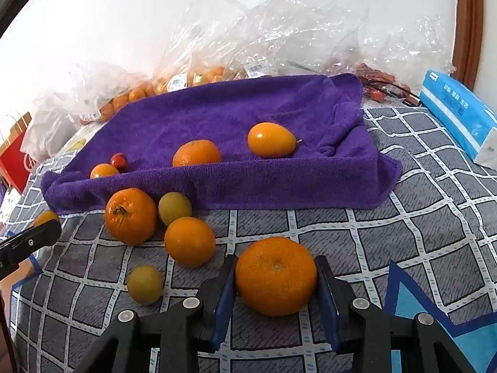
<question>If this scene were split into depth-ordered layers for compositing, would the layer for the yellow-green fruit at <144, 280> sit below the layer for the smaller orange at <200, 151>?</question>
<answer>no</answer>
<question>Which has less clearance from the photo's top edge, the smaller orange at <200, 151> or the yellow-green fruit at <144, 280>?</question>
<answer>the smaller orange</answer>
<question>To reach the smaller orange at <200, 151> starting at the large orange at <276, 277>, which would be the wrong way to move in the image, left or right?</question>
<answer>right</answer>
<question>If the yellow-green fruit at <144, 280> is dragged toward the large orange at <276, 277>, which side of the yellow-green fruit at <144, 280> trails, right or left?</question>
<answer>left</answer>
